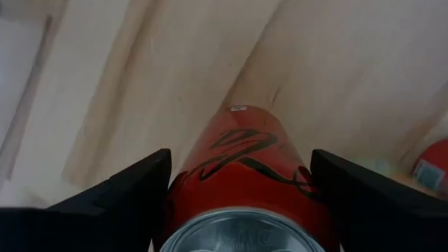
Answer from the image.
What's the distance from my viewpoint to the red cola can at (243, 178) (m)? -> 0.075 m
